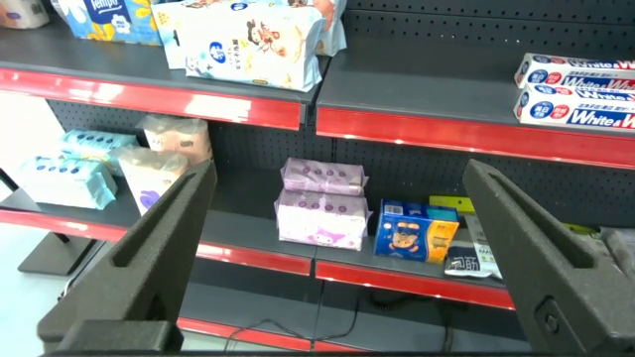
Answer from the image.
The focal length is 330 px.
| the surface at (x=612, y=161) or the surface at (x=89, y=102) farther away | the surface at (x=89, y=102) |
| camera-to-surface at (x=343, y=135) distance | 18.9 in |
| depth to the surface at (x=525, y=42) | 24.9 in |
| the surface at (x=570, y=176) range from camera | 32.6 in |
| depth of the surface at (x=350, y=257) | 29.6 in |
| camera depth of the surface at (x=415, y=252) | 28.9 in |
